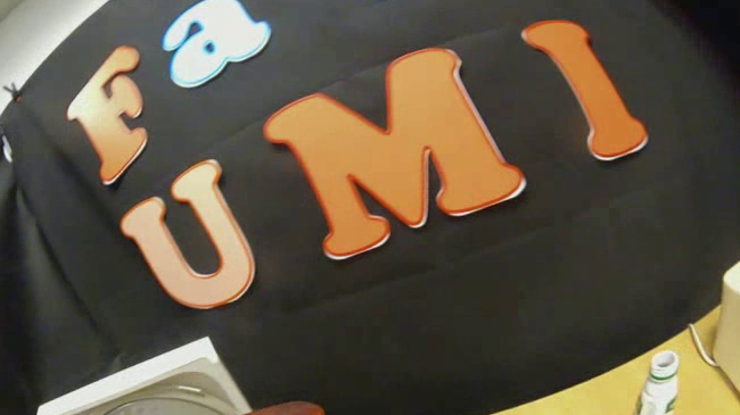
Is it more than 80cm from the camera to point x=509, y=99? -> No.
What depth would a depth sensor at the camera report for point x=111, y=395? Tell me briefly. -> Roughly 21.8cm.
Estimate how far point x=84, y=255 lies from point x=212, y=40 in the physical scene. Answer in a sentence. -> They're about 69.9cm apart.
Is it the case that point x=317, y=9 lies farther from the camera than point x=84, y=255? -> No.
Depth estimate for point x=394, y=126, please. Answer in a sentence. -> The camera is 63.0cm from point x=394, y=126.
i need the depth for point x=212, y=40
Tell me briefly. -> Approximately 65.2cm.
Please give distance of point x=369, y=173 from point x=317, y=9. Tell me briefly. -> 38.6cm
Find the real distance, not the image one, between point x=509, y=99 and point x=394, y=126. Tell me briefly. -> Just about 22.7cm.
